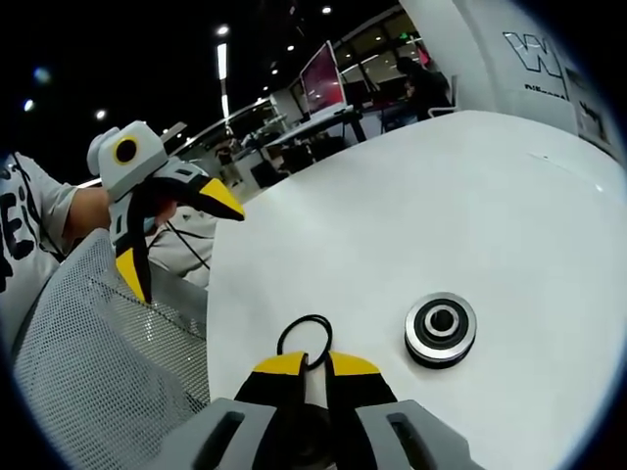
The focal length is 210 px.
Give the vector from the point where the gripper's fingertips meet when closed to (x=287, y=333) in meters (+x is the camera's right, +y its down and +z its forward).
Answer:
(-0.026, 0.004, 0.025)

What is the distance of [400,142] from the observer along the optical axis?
430 millimetres

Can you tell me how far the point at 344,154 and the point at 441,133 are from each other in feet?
0.900

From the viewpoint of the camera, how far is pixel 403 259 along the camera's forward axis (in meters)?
0.161

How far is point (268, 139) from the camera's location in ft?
2.284

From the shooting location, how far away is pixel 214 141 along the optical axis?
3.921m

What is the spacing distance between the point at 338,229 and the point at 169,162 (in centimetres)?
20.9

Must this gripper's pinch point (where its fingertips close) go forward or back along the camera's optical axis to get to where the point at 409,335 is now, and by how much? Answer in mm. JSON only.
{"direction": "back", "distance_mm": 29}

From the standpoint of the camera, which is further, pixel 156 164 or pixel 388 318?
pixel 156 164

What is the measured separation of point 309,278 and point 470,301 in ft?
0.453

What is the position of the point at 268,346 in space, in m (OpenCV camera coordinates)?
(-0.037, 0.077, 0.146)

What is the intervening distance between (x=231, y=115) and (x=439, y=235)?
5.278 m

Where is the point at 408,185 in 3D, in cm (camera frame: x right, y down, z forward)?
(12.5, -8.6, 25.2)

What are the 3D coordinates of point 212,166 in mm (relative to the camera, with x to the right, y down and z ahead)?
(-2115, -1662, 3600)

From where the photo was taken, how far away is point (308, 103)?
27.88 inches

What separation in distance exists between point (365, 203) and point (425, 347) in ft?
0.666

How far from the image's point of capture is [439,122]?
51.0 cm

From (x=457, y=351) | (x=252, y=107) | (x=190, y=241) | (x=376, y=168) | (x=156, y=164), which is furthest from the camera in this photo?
(x=252, y=107)

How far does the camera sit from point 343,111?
0.486 metres

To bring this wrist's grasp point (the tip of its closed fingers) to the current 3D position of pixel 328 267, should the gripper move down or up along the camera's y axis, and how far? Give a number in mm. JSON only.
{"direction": "up", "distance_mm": 44}

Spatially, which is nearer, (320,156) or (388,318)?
(388,318)

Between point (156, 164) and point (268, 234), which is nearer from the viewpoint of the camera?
point (156, 164)

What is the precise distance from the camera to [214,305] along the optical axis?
0.707ft

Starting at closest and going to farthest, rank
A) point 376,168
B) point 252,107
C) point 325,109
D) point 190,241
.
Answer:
1. point 376,168
2. point 325,109
3. point 190,241
4. point 252,107

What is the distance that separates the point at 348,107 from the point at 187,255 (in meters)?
0.770

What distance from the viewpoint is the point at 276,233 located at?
0.289 metres

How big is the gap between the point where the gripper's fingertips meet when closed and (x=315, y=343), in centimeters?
1.1
